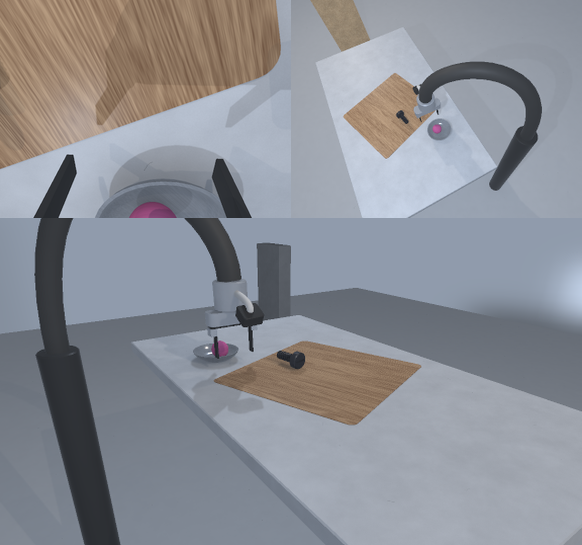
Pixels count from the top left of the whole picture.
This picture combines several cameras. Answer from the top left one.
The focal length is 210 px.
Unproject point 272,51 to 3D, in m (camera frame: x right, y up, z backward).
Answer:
(0.069, 0.031, -0.119)

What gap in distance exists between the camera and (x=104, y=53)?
0.12 metres

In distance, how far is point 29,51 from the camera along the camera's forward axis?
0.396 feet

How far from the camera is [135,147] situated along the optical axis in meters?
0.15

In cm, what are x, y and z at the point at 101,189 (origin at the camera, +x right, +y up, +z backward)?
(-3.6, -6.6, -16.7)

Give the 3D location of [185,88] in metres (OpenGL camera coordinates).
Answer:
(0.024, 0.012, -0.129)

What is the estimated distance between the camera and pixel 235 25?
0.11 m

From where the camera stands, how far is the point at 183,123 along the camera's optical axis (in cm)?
14.0

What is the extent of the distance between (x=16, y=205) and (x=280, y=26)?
23.4 cm

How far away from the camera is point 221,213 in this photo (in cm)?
15.3

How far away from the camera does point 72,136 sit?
0.474 feet

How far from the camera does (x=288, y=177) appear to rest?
0.517 ft

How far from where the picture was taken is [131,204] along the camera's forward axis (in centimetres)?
16.8
